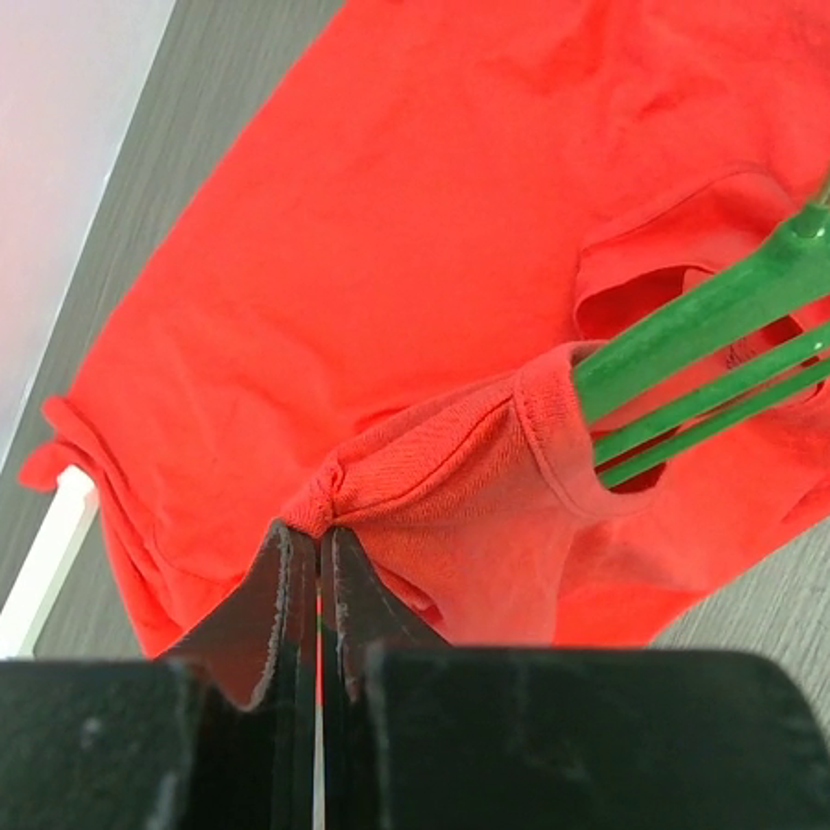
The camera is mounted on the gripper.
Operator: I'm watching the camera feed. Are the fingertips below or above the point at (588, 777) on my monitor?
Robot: Above.
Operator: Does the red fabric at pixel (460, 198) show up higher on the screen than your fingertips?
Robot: Yes.
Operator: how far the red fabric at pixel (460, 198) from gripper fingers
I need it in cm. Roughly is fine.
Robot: About 36 cm.
